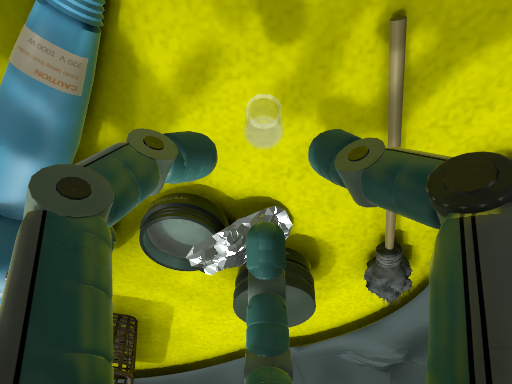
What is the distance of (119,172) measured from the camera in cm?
8.6

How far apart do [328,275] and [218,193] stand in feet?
0.432

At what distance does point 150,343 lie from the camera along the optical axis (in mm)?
384

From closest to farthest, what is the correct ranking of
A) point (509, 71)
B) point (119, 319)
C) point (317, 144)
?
point (317, 144) → point (509, 71) → point (119, 319)

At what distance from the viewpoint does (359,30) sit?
0.164 m

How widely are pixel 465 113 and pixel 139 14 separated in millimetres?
187

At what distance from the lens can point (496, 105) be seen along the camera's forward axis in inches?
7.38

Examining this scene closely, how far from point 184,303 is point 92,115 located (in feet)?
0.675

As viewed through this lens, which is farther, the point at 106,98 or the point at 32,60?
the point at 106,98

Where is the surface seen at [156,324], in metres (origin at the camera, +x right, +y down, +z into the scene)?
(-0.108, 0.144, 0.355)

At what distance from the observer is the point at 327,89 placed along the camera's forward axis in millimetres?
184

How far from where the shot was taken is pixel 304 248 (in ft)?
0.886

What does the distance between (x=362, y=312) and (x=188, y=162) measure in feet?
0.941

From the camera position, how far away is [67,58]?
151mm

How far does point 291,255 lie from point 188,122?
0.132 metres

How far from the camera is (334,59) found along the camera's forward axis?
0.173m

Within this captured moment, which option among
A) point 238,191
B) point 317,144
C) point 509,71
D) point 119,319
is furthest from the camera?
point 119,319

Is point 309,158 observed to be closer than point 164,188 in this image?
Yes

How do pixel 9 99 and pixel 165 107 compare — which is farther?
pixel 165 107

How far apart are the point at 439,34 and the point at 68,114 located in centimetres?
19.2

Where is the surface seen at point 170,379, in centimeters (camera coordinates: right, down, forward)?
(-10.8, 23.8, 41.4)

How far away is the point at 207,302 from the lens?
325 mm

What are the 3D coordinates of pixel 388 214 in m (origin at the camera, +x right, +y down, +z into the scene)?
(0.092, 0.016, 0.227)
